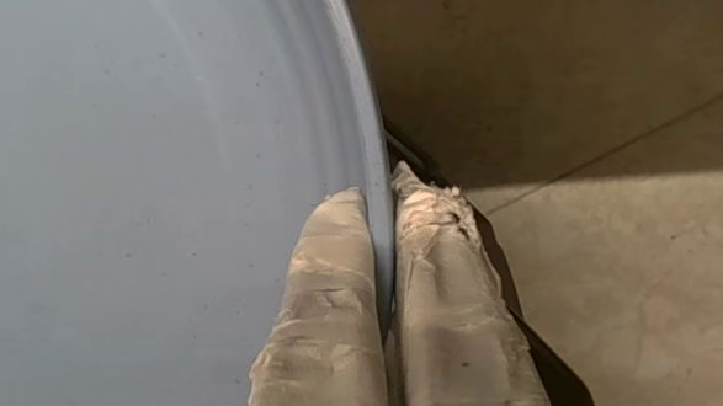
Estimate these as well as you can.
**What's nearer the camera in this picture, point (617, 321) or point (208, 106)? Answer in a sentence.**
Between point (617, 321) and point (208, 106), the one more in the foreground is point (208, 106).

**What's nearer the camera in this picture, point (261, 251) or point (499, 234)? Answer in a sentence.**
Between point (261, 251) and point (499, 234), the one more in the foreground is point (261, 251).

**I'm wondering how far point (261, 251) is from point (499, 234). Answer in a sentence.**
Measured point to point, point (499, 234) and point (261, 251) are 51.6 centimetres apart.

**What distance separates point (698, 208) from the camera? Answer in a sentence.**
Along the camera's viewing axis, point (698, 208) is 60.9 centimetres out.

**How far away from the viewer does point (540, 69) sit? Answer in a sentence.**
In camera coordinates, point (540, 69) has a depth of 62.5 centimetres.

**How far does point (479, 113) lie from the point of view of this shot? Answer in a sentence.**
Relative to the camera, point (479, 113) sits at a depth of 64.5 centimetres.

